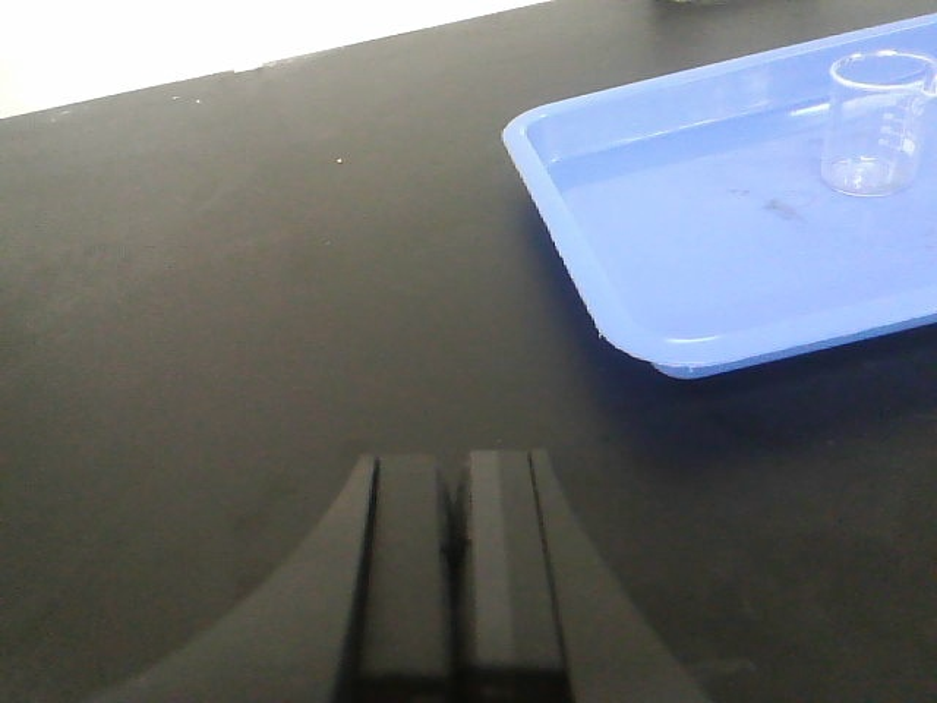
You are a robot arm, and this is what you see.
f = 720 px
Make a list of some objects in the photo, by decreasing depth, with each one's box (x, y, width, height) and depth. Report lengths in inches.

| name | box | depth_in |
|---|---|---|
| blue plastic tray | [504, 15, 433, 363] | 15.1 |
| clear beaker | [821, 50, 116, 146] | 13.9 |

